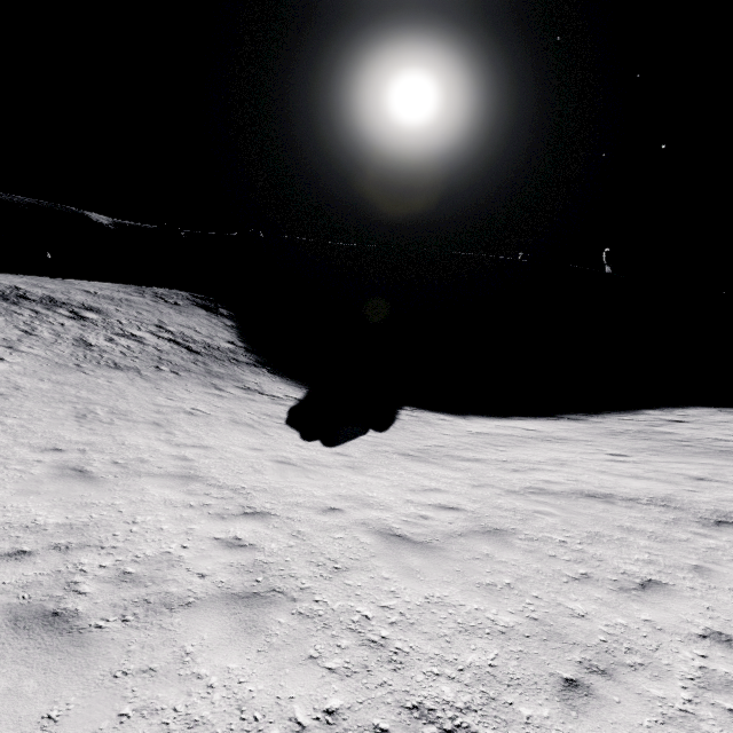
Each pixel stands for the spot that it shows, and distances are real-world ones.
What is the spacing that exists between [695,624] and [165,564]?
617 centimetres

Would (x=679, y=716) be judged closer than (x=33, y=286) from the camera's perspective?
Yes

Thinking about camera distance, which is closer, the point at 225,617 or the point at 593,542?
the point at 225,617

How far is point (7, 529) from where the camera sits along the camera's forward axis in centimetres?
456

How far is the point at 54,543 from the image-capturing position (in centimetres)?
439

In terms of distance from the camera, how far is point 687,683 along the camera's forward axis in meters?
3.37

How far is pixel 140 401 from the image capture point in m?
12.3

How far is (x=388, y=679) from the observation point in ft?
10.0

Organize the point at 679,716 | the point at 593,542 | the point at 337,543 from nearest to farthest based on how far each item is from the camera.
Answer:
the point at 679,716 → the point at 337,543 → the point at 593,542

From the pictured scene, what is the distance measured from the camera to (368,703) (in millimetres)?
2812

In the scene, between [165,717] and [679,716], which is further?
[679,716]

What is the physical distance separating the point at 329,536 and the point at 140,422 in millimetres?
7716

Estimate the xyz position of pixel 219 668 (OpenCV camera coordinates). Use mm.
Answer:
(-1191, 2443, 2967)

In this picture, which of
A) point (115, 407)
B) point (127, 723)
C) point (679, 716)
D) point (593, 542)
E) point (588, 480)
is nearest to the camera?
point (127, 723)

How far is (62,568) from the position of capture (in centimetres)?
395

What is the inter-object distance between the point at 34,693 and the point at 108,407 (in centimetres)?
1008

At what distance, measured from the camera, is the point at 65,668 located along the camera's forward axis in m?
2.81

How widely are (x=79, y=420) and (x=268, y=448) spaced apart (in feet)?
15.9

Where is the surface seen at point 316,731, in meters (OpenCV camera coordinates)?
(-0.35, 2.55, 2.56)

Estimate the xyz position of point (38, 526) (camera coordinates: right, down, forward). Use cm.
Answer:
(-422, 206, 471)

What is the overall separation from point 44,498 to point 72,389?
8018 mm

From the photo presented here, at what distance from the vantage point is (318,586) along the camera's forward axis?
416cm

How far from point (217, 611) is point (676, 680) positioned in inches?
172
